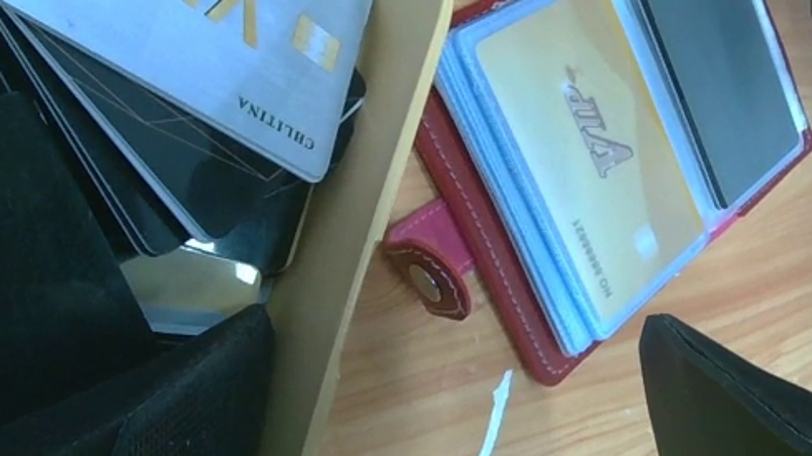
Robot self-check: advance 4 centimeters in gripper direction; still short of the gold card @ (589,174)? Yes
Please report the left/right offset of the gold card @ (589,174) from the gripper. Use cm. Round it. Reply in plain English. The off-center distance of the gold card @ (589,174) from the gripper centerline is 3 centimeters to the right.
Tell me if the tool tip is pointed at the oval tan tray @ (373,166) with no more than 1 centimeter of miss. No
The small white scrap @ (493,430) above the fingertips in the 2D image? No.
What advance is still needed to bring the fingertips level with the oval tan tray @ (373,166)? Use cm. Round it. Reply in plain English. Along the tool axis, the oval tan tray @ (373,166) sits beyond the tool tip by 2 centimeters.
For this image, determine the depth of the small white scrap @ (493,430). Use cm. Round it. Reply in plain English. The range from the camera to the small white scrap @ (493,430) is 20 centimeters.
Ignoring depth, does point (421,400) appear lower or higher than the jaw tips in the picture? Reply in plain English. Point (421,400) is lower in the picture.
